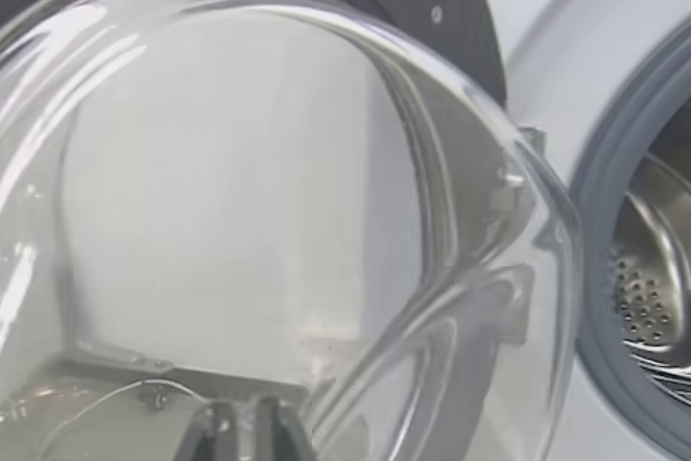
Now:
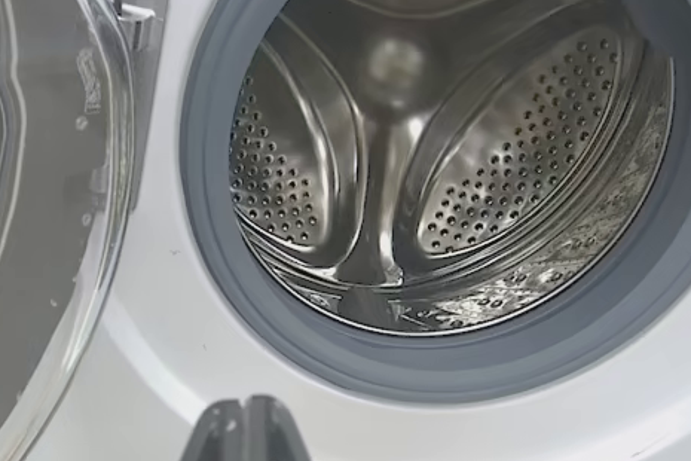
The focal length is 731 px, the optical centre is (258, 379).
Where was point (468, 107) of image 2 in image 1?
out of view
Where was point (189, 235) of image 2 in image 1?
[575, 353]
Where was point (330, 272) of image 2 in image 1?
out of view
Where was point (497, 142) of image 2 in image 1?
out of view
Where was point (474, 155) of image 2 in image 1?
out of view
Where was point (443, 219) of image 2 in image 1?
out of view
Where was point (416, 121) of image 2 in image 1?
out of view
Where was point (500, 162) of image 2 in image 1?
out of view
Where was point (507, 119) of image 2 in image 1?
out of view
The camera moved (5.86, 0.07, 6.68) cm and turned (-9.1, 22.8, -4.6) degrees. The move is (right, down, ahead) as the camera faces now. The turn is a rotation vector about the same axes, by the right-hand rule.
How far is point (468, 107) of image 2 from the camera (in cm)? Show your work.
Match in image 1: out of view, so can't triangulate
Depth ≈ 76.1 cm
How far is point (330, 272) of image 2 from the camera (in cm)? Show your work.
Match in image 1: out of view, so can't triangulate
Depth ≈ 87.5 cm
